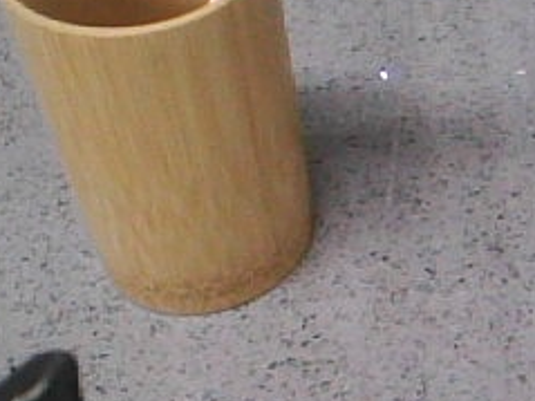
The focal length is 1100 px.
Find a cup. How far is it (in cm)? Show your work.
Pixel: (164, 90)
Endpoints: (55, 132), (287, 43)
Apparent size = sqrt((287 - 55)^2 + (132 - 43)^2) = 248 px
True size ≈ 7.3 cm
Depth = focal length * true size / apparent size = 1100 * 7.3 / 248 = 32.4 cm
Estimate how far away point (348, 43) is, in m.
0.487
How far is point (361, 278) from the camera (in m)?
0.393
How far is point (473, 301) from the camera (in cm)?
38.5
